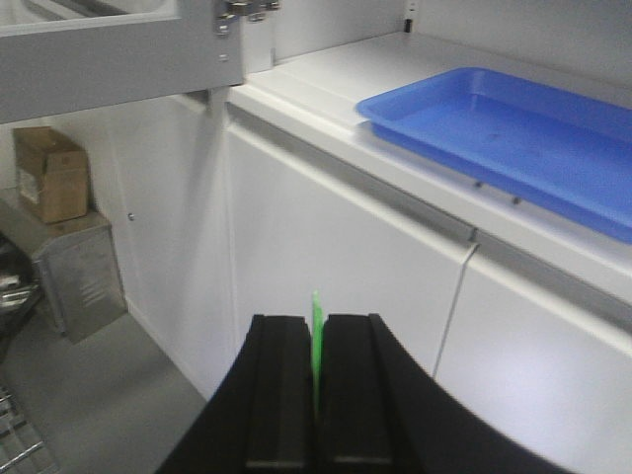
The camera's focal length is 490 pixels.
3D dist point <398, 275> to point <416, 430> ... 51.9 centimetres
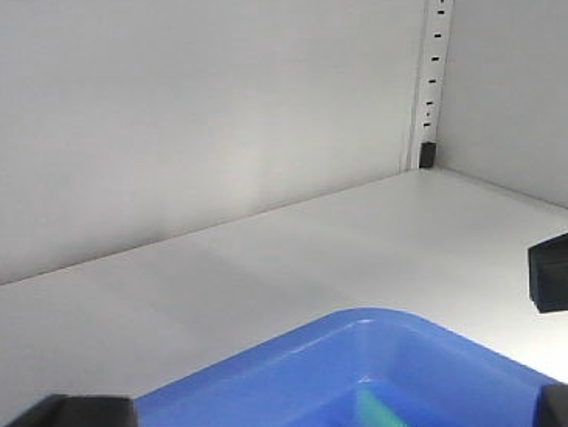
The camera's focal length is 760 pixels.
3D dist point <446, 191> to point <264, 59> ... 20.1 centimetres
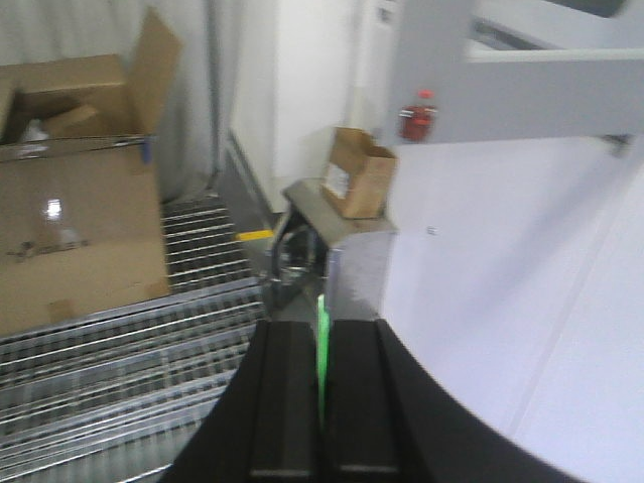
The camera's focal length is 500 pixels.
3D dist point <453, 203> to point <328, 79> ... 71.7 centimetres
